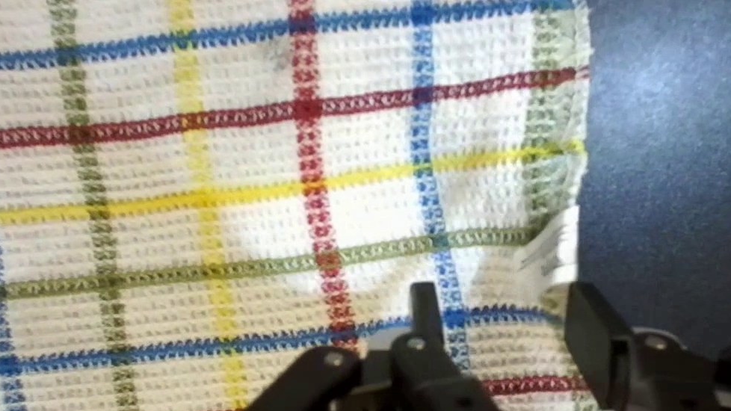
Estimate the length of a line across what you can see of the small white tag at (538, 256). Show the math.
Real size ≈ 2.2 cm
Edge pixels: (513, 256), (576, 258)
Apparent size = sqrt((576 - 513)^2 + (258 - 256)^2) = 63 px
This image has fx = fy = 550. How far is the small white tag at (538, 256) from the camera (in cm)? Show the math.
Depth = focal length * real size / apparent size = 550 * 2.2 / 63 = 19.2 cm
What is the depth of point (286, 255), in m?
0.206
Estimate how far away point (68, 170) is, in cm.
20.1
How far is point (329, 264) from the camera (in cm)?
20.6
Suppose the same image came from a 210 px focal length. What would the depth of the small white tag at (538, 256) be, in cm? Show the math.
Depth = focal length * real size / apparent size = 210 * 2.2 / 63 = 7.3 cm
